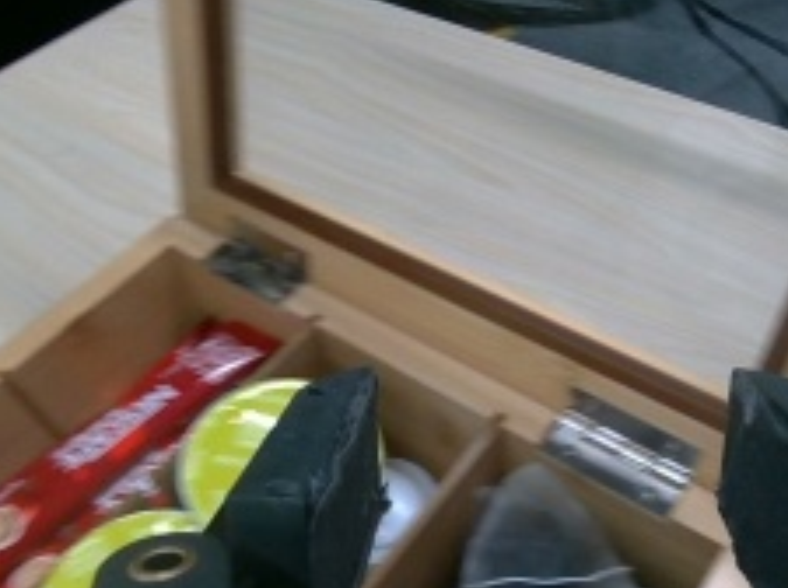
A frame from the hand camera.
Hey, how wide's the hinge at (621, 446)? roughly 19 millimetres
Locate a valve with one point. valve not found
